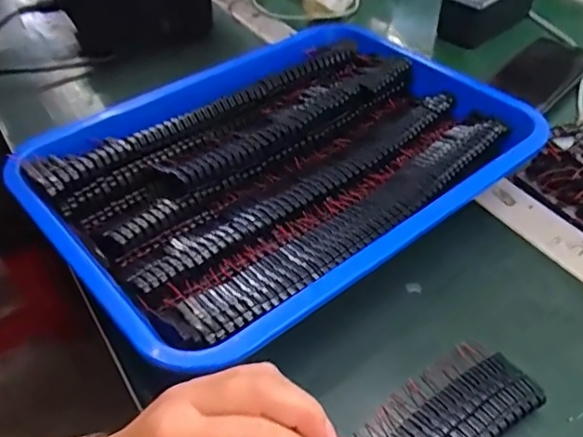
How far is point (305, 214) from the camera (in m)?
0.418
